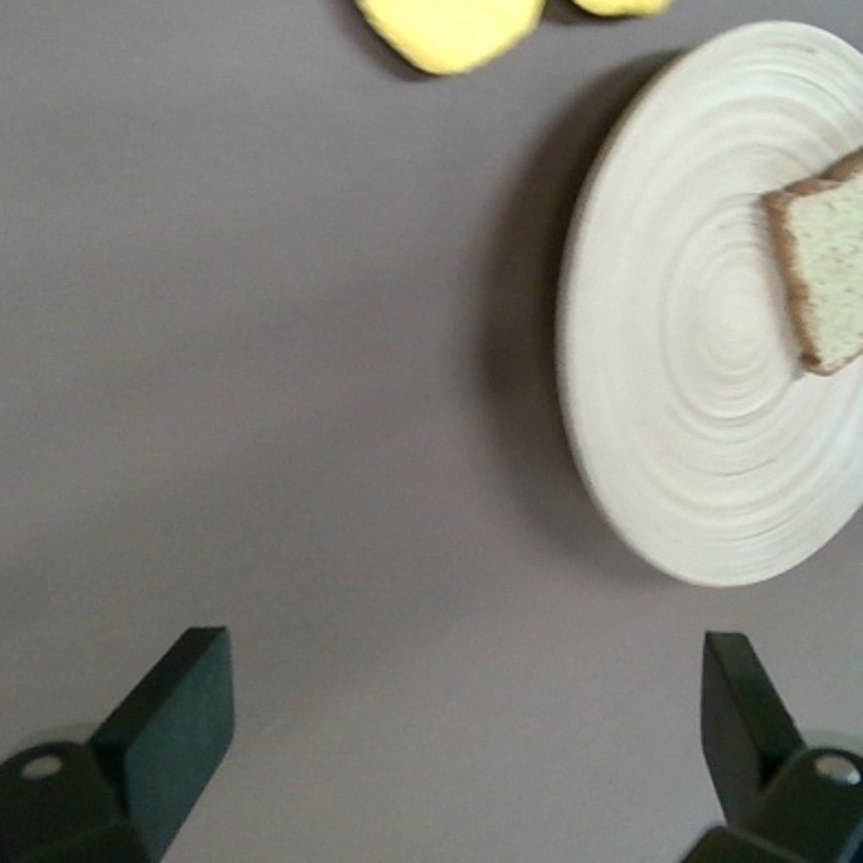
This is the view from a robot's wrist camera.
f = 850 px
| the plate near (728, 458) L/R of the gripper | right |
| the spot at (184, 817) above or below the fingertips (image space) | below |
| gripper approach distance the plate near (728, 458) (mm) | 308 |
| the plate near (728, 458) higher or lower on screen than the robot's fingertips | higher |
